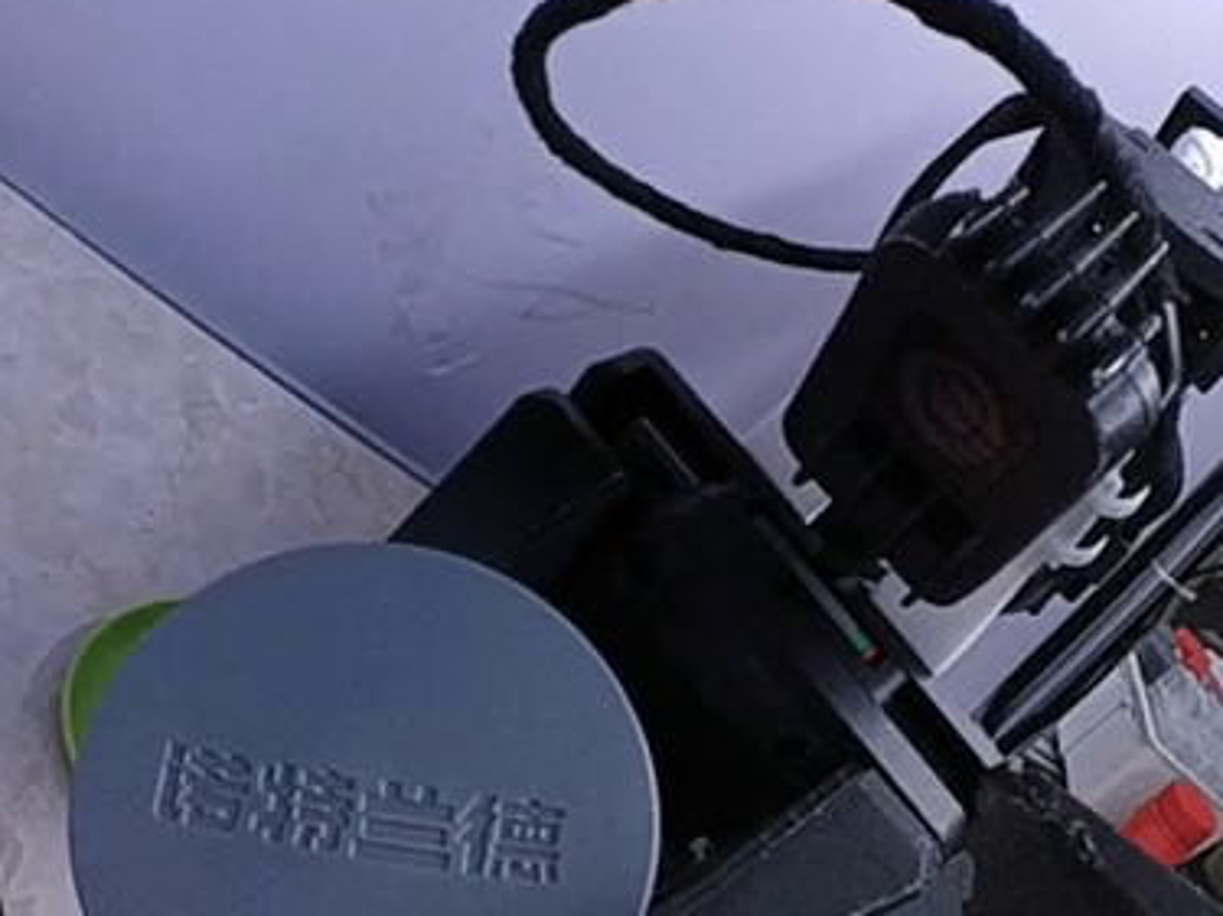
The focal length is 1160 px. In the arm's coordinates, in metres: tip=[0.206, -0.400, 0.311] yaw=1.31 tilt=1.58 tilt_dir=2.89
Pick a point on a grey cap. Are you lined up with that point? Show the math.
Grey cap: pixel (370, 829)
Where the gripper would land if lowered vertically: (484, 862)
Offset right in the picture ≈ -0.011 m
Offset up in the picture ≈ -0.001 m
Picture right, in the arm's axes = (cos(yaw), sin(yaw)) = (cos(1.31), sin(1.31)) = (0.258, 0.966)
Picture up, in the arm's axes = (-sin(yaw), cos(yaw)) = (-0.966, 0.258)
Move = offset right × picture right + offset up × picture up = -0.011 × (0.258, 0.966) + (-0.001) × (-0.966, 0.258) = (-0.002, -0.011) m
New position = tip + move = (0.206, -0.400) + (-0.002, -0.011) = (0.204, -0.411) m
Distance to move = √((-0.002)² + (-0.011)²) = 0.011 m
Lined up (within 0.02 m)? 0.011 < 0.02, so yes
